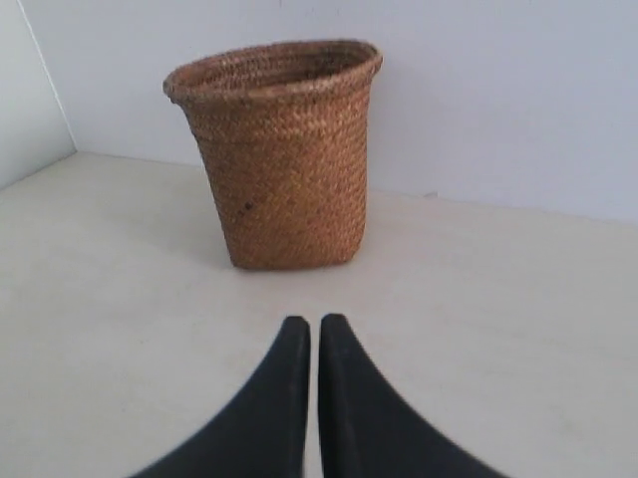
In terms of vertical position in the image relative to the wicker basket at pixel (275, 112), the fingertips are further down.
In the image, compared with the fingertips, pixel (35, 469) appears lower.
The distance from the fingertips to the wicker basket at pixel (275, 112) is 40.3 cm.
